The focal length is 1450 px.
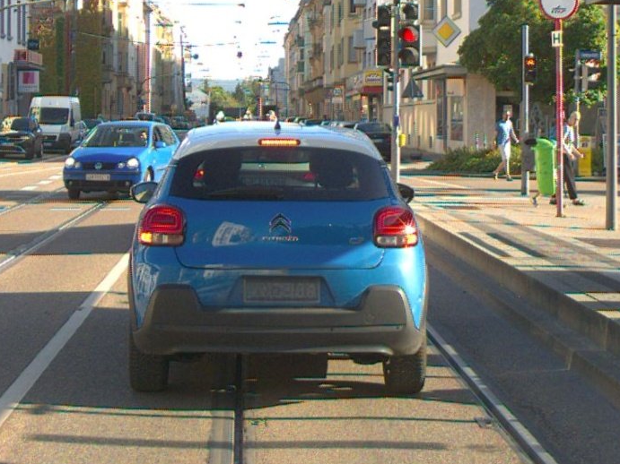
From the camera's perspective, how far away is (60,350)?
9.53 m

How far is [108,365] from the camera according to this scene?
9.08 metres

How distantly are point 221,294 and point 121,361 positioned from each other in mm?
1833

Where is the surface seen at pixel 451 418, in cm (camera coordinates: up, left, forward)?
(-93, -75, 773)

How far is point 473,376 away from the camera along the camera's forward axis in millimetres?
8951

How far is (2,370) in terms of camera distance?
29.0ft

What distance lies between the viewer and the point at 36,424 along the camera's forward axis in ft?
24.0

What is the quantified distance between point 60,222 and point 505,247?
971 centimetres

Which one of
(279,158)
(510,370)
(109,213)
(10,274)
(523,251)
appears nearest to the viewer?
(279,158)

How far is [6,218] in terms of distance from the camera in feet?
74.1

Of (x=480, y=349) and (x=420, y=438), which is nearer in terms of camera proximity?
(x=420, y=438)

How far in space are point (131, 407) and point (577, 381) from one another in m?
2.70

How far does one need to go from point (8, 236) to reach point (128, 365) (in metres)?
10.4

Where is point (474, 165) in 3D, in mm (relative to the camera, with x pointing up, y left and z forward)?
(1931, -4992, 44108)

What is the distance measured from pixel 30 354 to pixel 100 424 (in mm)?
2119

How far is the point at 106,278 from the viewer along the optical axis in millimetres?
14078

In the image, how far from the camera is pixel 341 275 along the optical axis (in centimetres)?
776

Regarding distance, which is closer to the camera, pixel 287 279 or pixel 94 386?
pixel 287 279

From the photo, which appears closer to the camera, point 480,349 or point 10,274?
point 480,349

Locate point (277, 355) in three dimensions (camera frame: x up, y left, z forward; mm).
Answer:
(-630, 173, 7873)

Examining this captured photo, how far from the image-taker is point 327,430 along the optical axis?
7521 mm

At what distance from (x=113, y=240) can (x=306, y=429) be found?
10970 mm

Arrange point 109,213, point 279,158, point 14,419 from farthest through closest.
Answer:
point 109,213
point 279,158
point 14,419
